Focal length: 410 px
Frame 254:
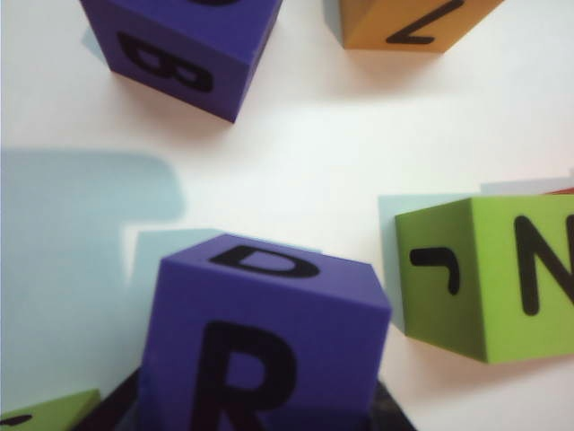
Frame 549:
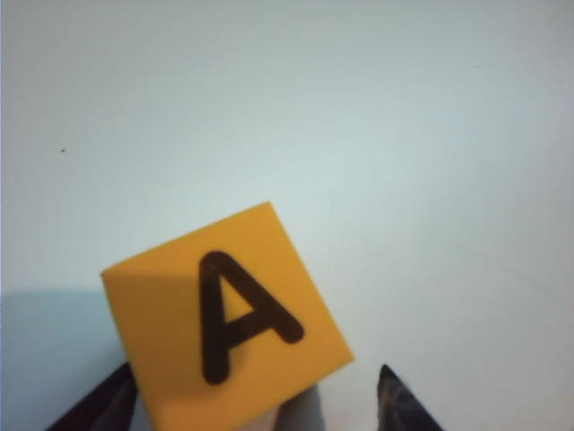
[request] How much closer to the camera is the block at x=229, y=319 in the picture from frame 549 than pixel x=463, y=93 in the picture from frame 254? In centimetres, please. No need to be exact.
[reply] 9 cm
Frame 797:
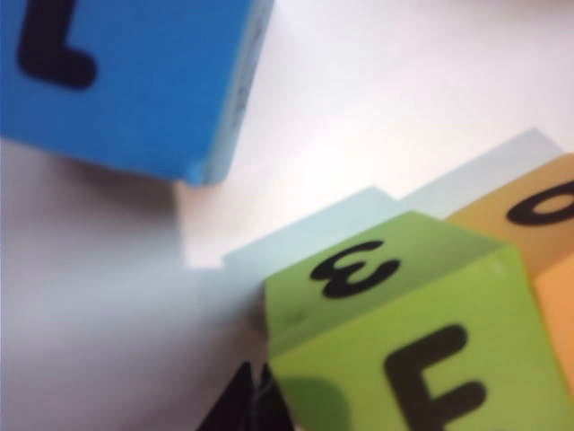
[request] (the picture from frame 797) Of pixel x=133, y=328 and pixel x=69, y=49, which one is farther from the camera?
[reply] Pixel x=133, y=328
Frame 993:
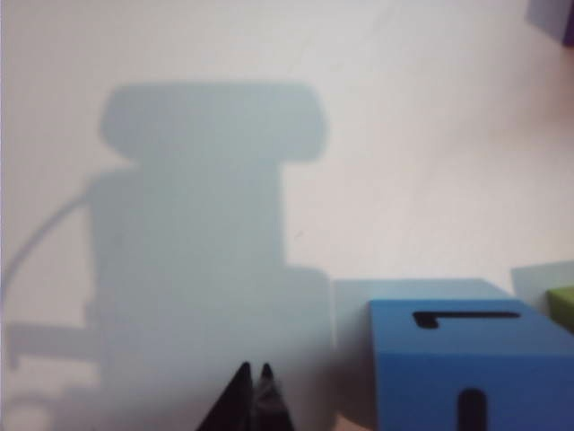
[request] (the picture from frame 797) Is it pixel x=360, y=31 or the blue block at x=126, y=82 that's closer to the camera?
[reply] The blue block at x=126, y=82
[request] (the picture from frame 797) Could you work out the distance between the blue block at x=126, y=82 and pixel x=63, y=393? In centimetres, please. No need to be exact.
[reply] 11 cm
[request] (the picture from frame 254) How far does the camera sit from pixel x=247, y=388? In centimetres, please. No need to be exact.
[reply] 8 cm
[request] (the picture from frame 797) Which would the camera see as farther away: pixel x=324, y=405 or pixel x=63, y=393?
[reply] Pixel x=63, y=393
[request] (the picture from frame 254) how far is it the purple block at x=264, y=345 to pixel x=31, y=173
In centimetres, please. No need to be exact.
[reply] 12 cm
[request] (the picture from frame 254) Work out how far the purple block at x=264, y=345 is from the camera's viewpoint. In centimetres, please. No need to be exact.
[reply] 8 cm
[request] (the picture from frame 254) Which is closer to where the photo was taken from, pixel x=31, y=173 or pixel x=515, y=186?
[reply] Pixel x=31, y=173
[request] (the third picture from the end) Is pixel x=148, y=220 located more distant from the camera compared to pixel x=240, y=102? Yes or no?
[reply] No
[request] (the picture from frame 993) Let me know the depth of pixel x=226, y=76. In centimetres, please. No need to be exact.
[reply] 16 cm
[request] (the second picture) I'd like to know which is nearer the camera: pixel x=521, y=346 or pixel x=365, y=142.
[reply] Pixel x=521, y=346
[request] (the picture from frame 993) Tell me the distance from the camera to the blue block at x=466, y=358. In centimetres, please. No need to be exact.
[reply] 10 cm
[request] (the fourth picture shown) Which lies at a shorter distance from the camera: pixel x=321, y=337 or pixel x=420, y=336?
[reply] Pixel x=420, y=336
